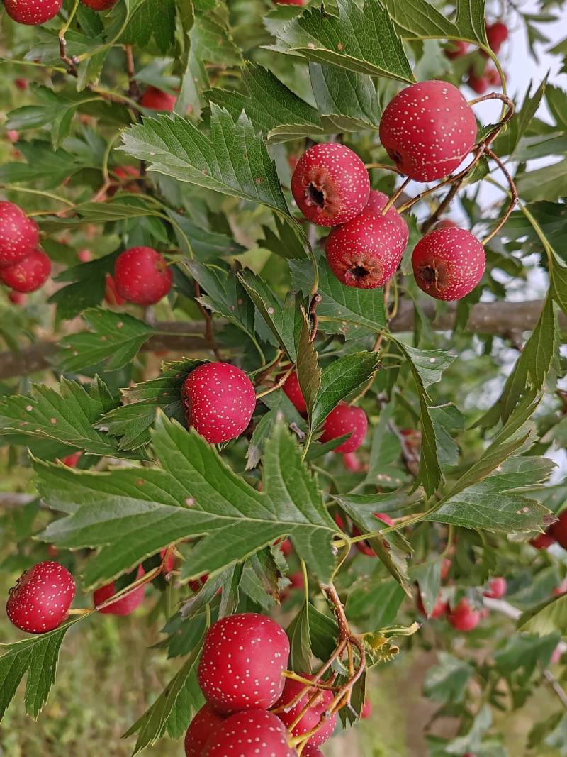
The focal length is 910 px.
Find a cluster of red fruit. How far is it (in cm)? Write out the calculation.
Pixel: (370, 213)
Edges: (373, 286), (421, 82)
Size in the image = √((421 - 373)² + (286 - 82)²) = 210 px
Actual size ≈ 5.3 cm
Distance = focal length · actual size / size in the image = 910 · 5.3 / 210 = 23.0 cm
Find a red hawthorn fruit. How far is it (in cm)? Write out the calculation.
Pixel: (428, 130)
Edges: (411, 178), (444, 81)
Size in the image = √((444 - 411)² + (178 - 81)²) = 102 px
Actual size ≈ 2.5 cm
Distance = focal length · actual size / size in the image = 910 · 2.5 / 102 = 22.3 cm
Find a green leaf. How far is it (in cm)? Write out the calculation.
Pixel: (188, 507)
Edges: (49, 503), (324, 507)
Size in the image = √((324 - 49)² + (507 - 503)²) = 275 px
Actual size ≈ 6.1 cm
Distance = focal length · actual size / size in the image = 910 · 6.1 / 275 = 20.2 cm
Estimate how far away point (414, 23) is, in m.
0.254
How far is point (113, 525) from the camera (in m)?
0.197
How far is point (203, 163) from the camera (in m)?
0.237
